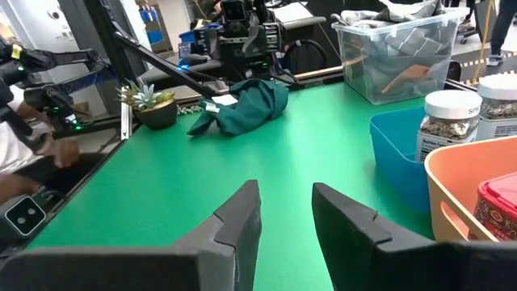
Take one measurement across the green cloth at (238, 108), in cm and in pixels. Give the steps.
Physical size: about 23.4 cm
Edges: (189, 134), (284, 86)
Size in pixels = sqrt((284 - 189)^2 + (134 - 86)^2) = 106 px
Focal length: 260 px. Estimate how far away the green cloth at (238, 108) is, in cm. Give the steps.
Depth = focal length * physical size / size in pixels = 260 * 23.4 / 106 = 57.4 cm
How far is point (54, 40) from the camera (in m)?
3.27
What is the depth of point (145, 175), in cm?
46.5
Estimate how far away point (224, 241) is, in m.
0.06
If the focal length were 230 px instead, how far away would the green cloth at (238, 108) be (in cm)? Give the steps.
Depth = focal length * physical size / size in pixels = 230 * 23.4 / 106 = 50.8 cm
